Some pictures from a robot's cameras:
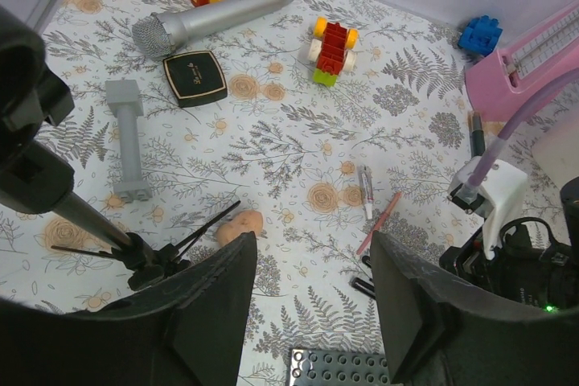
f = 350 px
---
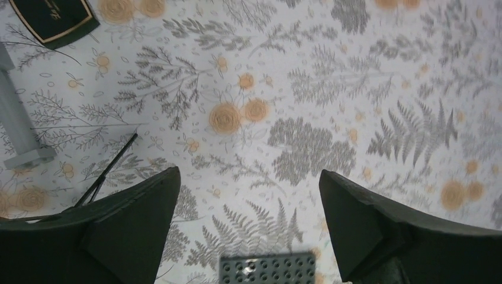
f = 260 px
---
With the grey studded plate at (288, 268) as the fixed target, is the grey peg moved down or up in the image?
Down.
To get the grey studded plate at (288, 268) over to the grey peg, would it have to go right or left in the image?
Left.
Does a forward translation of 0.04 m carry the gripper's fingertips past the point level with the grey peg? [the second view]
No.
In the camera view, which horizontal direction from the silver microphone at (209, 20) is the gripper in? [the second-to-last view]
Right.
